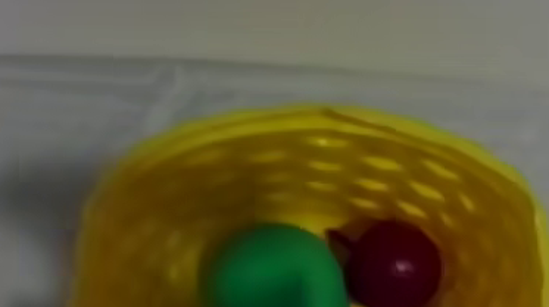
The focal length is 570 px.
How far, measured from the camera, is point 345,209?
306mm

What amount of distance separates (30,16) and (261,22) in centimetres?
16.7

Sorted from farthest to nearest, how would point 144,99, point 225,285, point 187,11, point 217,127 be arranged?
point 144,99
point 187,11
point 225,285
point 217,127

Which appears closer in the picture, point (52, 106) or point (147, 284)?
point (147, 284)

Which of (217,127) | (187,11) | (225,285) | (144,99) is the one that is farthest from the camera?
(144,99)

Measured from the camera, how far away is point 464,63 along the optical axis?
0.354m

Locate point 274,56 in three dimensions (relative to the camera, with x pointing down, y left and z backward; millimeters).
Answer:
(-66, 0, -382)

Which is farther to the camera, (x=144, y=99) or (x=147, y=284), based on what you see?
(x=144, y=99)

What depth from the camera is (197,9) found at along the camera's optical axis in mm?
347

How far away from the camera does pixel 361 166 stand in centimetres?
27.7

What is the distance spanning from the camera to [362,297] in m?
0.297

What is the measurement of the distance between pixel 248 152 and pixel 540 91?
0.223 meters

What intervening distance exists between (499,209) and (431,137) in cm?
4.5

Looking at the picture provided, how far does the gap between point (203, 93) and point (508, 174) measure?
0.219 meters

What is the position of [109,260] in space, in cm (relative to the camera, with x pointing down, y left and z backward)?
(4.7, 7.4, -24.4)

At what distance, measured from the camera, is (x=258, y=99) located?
1.252ft

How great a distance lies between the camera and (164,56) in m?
0.398

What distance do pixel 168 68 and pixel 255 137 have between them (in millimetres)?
159

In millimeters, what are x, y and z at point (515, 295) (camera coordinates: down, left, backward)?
(62, -105, -228)

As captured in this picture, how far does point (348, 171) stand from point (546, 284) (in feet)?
0.371

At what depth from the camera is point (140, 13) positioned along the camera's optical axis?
1.168ft

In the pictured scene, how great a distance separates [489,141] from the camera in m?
0.361

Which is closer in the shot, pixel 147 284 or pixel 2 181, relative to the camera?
pixel 147 284
